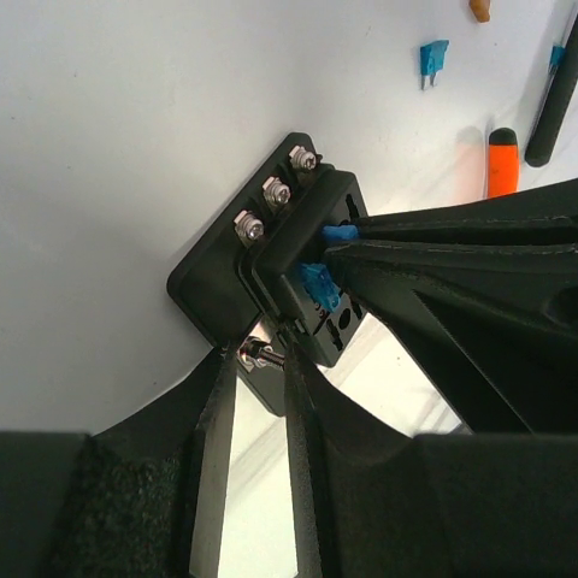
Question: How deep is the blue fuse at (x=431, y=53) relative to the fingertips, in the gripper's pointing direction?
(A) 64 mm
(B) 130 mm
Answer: B

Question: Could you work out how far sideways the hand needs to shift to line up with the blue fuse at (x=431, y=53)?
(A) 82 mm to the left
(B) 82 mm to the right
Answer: B

